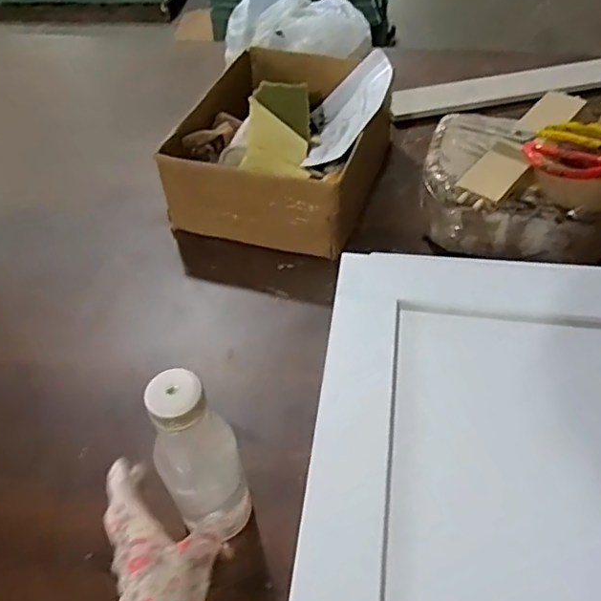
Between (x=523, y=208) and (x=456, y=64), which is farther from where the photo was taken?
(x=456, y=64)

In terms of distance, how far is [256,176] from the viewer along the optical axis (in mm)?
662

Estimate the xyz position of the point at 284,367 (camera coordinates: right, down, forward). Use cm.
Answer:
(-1.8, 7.4, 61.3)

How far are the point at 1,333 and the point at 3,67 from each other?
103.5 centimetres

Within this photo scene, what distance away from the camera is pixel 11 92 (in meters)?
1.329

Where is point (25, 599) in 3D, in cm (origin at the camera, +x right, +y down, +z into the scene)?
(-23.5, 25.5, 47.6)

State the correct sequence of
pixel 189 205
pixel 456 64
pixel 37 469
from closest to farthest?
1. pixel 37 469
2. pixel 189 205
3. pixel 456 64

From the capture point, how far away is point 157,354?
2.087 feet

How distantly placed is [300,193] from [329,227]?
2.26 inches

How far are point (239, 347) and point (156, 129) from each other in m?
0.471

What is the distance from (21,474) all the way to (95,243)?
12.61 inches

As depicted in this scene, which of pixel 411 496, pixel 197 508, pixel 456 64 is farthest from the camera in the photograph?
pixel 456 64

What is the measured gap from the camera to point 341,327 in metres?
0.396

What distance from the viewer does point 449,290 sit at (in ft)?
1.359

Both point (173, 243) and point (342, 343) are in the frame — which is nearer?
point (342, 343)

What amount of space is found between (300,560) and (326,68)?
742 millimetres

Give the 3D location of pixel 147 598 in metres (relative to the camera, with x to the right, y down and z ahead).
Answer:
(-0.098, 0.192, 0.358)

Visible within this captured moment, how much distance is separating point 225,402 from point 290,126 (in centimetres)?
41.0

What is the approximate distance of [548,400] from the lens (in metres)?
0.354

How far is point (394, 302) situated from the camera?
41.0 centimetres

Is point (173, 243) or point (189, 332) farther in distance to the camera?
point (173, 243)

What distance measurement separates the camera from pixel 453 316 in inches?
15.68

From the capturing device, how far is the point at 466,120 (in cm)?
74.9
